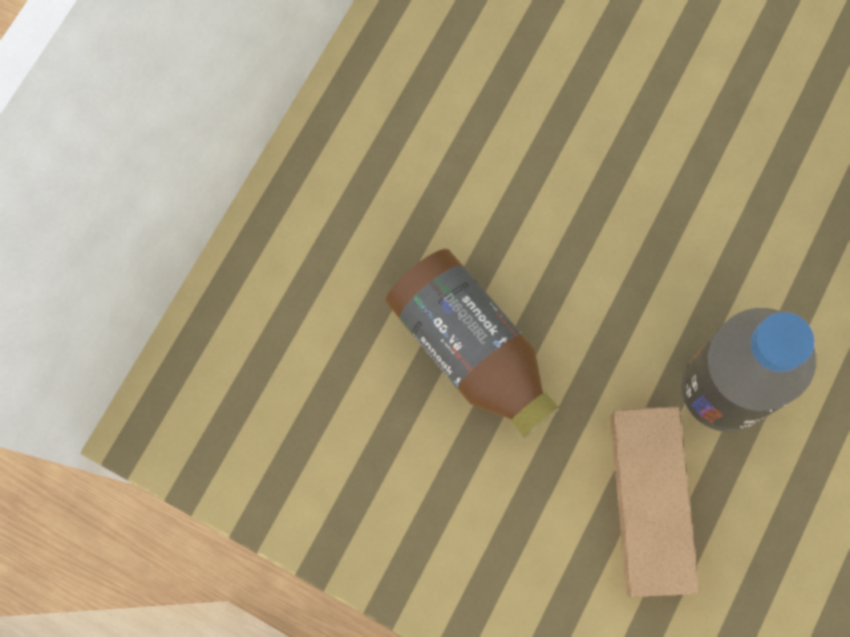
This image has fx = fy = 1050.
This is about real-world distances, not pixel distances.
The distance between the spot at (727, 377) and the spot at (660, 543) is 124 mm.
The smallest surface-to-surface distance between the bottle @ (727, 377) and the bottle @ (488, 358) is 84 mm.
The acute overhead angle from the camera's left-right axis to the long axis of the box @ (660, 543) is 87°.
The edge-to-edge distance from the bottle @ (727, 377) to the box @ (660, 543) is 9 mm.
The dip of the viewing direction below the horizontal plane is 76°.
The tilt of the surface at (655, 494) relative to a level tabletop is 0°.
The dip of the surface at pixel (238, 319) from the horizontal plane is 0°.
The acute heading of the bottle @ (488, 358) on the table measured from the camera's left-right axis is 51°.
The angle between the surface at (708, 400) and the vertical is 0°.
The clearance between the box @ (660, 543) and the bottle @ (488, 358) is 35 mm.
